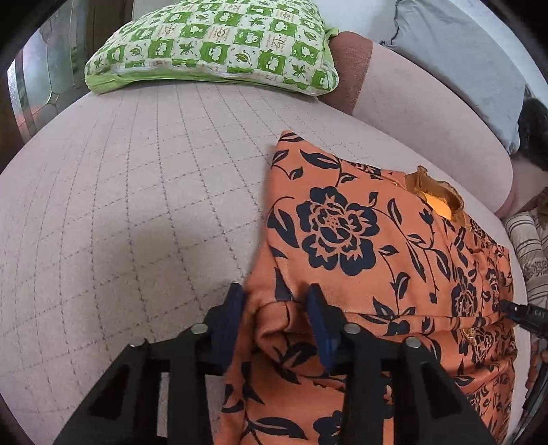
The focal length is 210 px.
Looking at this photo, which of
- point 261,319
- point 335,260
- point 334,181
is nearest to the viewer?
point 261,319

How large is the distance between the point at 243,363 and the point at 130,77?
0.444 metres

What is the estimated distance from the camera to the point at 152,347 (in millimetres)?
67

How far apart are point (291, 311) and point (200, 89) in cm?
34.5

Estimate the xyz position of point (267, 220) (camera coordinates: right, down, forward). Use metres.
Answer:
(-0.004, -0.009, 0.149)

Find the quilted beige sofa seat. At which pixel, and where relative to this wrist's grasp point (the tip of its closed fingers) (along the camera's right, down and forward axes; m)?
(137, 192), offset (-0.114, -0.069, 0.019)

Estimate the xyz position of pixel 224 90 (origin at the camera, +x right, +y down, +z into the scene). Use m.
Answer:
(-0.081, -0.235, 0.284)

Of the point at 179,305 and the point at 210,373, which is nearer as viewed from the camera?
the point at 210,373

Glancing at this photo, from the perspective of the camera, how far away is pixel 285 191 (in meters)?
0.161

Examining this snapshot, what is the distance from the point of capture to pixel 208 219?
15.2 cm

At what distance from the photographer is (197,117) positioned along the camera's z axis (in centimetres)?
22.3

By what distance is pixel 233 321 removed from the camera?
0.303 ft

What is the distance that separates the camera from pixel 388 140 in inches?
12.79

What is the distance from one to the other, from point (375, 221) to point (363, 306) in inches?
2.81

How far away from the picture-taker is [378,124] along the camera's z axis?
35.7 cm

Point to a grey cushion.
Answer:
(462, 58)

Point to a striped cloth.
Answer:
[528,246]

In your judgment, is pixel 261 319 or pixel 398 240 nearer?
pixel 261 319

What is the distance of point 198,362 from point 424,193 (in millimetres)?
310

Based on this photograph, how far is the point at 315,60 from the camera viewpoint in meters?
0.264
